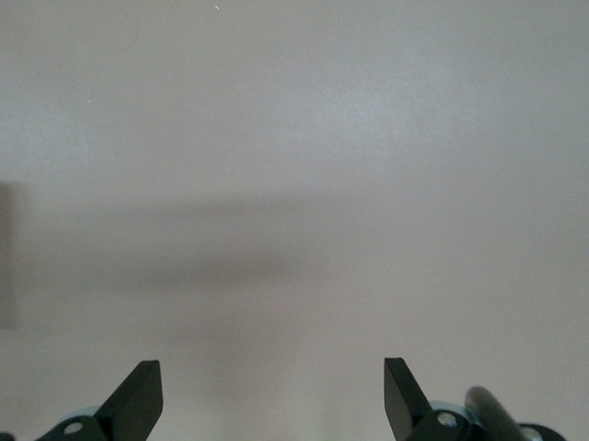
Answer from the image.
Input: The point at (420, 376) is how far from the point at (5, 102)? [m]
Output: 0.798 meters
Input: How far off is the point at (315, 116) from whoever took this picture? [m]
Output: 0.568 meters
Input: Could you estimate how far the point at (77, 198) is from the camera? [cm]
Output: 60.6 centimeters
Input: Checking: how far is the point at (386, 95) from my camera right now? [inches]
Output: 22.0 inches
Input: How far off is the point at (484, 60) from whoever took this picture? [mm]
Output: 543 millimeters
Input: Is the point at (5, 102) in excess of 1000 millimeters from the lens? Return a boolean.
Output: False
